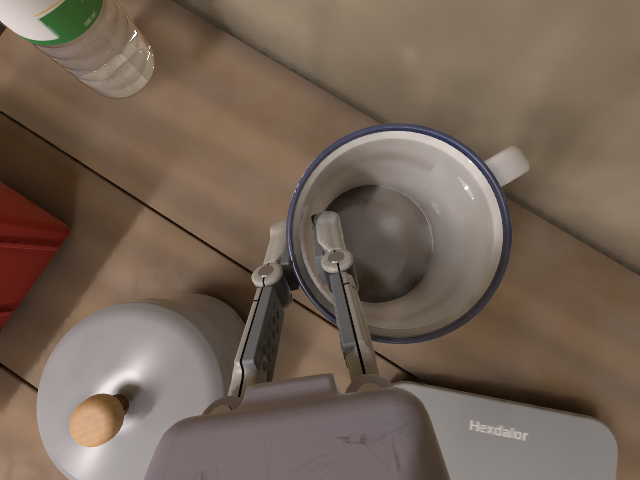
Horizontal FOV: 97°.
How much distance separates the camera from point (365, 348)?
7.4 cm

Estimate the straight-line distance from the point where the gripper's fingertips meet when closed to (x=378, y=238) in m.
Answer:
0.074

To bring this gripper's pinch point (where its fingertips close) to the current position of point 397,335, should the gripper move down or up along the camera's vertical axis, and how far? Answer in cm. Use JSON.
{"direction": "down", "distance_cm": 3.4}

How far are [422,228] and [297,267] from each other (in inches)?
4.25

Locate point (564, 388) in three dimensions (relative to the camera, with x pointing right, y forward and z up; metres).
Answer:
(0.189, 0.219, -0.115)

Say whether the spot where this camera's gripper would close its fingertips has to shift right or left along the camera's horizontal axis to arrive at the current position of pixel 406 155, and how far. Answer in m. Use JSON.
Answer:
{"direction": "right", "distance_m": 0.047}

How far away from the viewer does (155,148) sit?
0.785 feet

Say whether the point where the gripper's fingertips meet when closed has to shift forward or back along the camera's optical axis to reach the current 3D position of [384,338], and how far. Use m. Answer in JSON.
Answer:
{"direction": "back", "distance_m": 0.020}

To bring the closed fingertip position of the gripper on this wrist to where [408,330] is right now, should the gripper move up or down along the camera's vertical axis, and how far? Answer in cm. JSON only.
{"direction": "down", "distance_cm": 3.3}

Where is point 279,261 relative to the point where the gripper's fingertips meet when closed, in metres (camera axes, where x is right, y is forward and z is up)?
(-0.010, -0.016, -0.005)

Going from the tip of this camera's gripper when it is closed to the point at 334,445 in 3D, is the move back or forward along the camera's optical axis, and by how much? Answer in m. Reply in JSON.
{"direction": "back", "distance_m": 0.082}

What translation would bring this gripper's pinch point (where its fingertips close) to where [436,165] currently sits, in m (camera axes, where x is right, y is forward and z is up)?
(0.060, 0.002, 0.038)

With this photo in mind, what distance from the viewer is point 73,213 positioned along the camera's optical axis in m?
0.234

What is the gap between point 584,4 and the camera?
0.346ft

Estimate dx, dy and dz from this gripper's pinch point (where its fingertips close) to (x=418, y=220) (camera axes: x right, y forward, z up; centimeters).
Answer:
(7.1, 5.8, 1.6)

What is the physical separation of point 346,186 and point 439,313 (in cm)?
9.5

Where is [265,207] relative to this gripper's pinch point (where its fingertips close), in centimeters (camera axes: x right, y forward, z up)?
(-3.9, 10.4, 3.0)

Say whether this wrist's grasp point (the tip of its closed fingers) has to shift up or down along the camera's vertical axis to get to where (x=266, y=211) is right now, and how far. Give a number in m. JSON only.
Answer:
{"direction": "up", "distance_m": 0.027}

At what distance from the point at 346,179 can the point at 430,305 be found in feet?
0.266

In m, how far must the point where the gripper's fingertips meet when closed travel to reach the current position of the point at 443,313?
0.064
